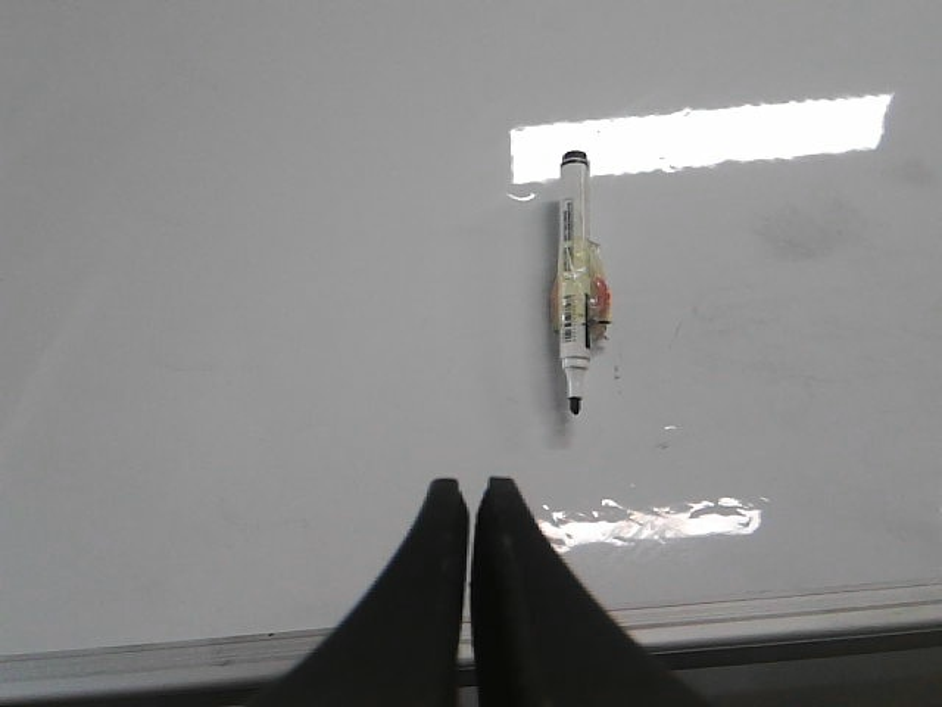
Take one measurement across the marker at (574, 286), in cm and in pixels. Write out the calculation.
Physical span ≈ 13.9 cm
Opposite edges: (574, 150), (574, 413)
Apparent span = 413 - 150 = 263 px
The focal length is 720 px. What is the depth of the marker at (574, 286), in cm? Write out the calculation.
Distance from the camera = focal length * physical span / apparent span = 720 * 13.9 / 263 = 38.1 cm
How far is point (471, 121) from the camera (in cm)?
41.9
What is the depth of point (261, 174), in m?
0.406
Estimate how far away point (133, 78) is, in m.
0.430
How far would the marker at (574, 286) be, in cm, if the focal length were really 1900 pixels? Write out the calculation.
Distance from the camera = focal length * physical span / apparent span = 1900 * 13.9 / 263 = 100.4 cm
